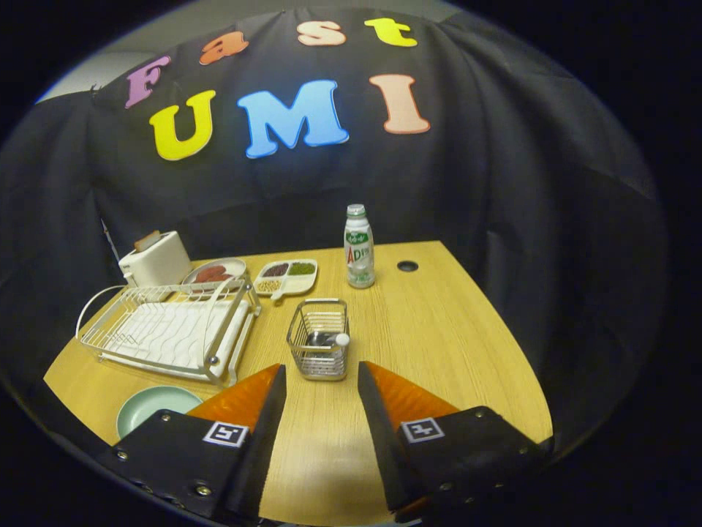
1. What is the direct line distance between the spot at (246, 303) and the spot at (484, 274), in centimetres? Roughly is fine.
Approximately 84 cm.
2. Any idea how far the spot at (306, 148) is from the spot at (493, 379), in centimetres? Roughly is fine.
Approximately 83 cm.
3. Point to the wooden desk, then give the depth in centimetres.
(433, 330), 39 cm
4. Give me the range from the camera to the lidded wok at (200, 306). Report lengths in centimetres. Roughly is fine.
Not in this picture.
